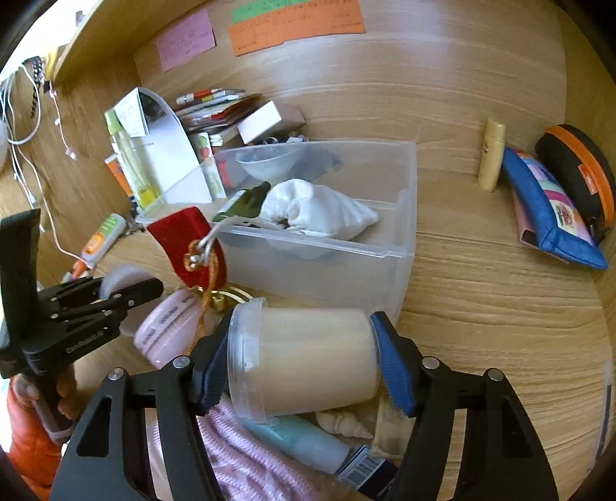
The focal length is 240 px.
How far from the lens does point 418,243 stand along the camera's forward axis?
0.694ft

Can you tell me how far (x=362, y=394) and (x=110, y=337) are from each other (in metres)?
0.161

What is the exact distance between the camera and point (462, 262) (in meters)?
0.184

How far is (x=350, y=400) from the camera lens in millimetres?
96

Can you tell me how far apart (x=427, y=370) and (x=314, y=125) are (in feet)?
1.173

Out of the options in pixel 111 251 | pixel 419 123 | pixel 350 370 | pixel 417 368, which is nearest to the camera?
pixel 417 368

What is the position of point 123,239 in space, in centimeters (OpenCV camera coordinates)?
(-32.2, -3.1, 33.6)

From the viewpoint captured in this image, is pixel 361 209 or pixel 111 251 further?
pixel 111 251

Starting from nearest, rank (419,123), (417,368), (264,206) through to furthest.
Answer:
(417,368), (264,206), (419,123)

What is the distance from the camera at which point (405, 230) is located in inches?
4.60

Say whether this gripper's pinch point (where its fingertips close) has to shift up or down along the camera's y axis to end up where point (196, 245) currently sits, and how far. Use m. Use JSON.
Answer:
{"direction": "up", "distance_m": 0.043}

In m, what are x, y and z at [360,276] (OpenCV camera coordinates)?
(0.032, 0.012, 0.131)

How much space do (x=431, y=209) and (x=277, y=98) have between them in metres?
0.281

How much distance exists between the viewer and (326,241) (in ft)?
0.408

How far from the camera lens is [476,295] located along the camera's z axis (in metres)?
0.158

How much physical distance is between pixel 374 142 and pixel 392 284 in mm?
161

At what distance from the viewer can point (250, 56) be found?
0.880ft

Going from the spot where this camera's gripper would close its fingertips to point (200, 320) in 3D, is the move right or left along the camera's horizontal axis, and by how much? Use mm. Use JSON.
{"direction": "left", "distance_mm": 67}

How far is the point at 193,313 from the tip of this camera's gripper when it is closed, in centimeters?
7.2

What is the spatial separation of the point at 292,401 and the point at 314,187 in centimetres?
16.0

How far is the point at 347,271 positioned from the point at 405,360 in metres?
0.066

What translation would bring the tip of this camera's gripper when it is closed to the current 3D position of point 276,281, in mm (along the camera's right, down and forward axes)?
(-22, -17, 52)

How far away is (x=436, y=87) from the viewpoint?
222 mm

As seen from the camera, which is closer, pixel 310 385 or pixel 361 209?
pixel 310 385

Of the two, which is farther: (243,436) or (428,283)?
(428,283)

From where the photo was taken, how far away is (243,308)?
0.111m

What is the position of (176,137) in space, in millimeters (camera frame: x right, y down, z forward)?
(-181, -169, 274)
